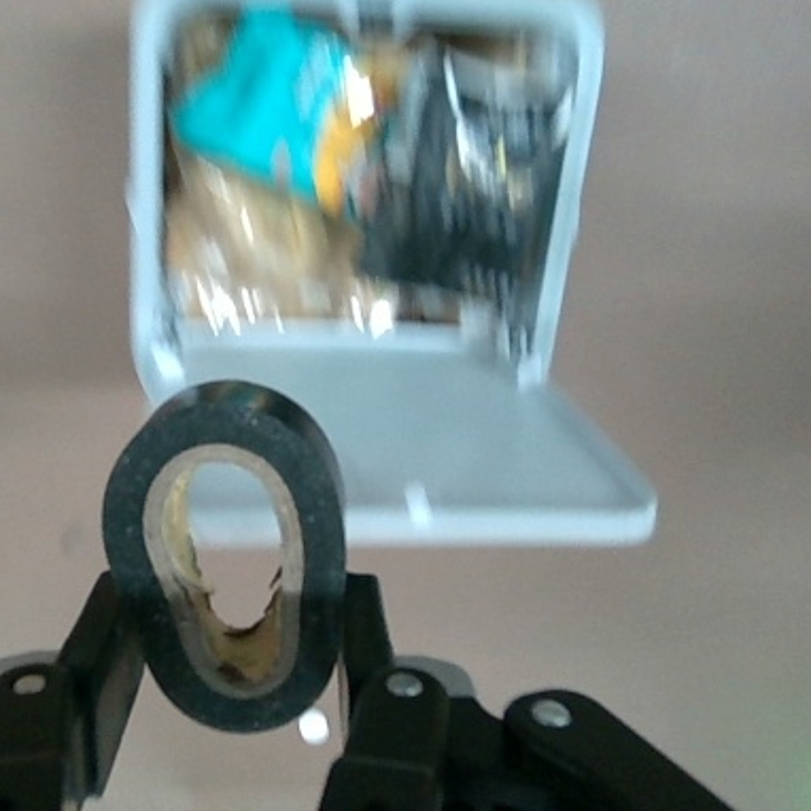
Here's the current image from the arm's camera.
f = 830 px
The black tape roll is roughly 4 centimeters across.
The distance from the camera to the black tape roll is 15 centimeters.
